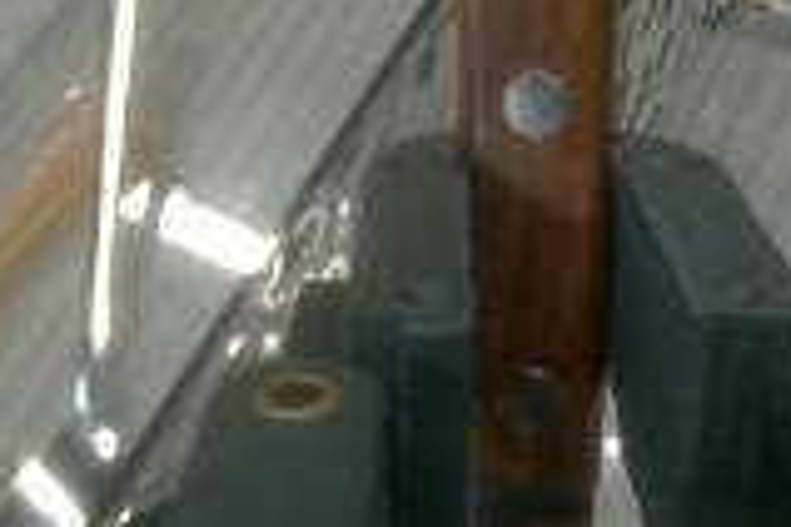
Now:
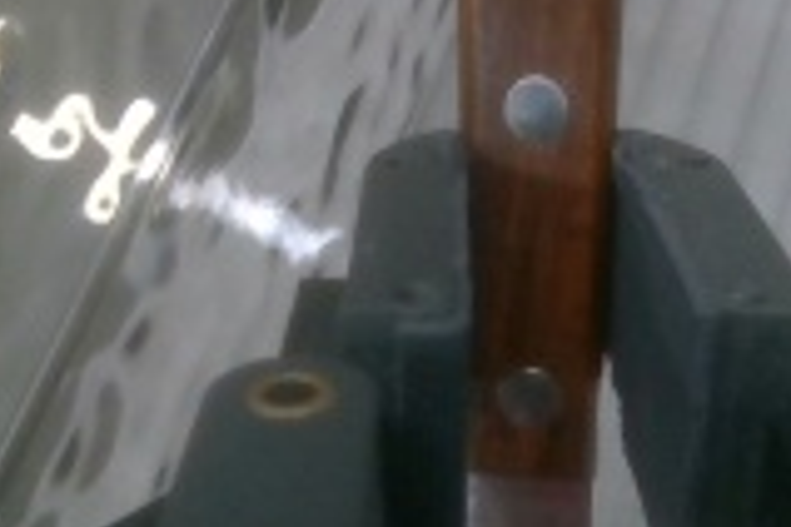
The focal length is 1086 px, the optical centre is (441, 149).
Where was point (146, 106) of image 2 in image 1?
hidden
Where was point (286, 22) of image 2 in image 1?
hidden
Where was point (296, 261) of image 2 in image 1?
hidden
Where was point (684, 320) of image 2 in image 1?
on the gripper
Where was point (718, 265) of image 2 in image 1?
on the gripper
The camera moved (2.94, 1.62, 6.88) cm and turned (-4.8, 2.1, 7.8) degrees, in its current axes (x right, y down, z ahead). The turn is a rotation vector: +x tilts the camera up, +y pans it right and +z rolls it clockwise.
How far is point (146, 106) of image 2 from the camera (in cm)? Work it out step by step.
Same point in image 1: hidden, so can't triangulate
Depth ≈ 18.9 cm
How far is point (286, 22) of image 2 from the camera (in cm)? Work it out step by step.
Same point in image 1: hidden, so can't triangulate
Depth ≈ 14.8 cm
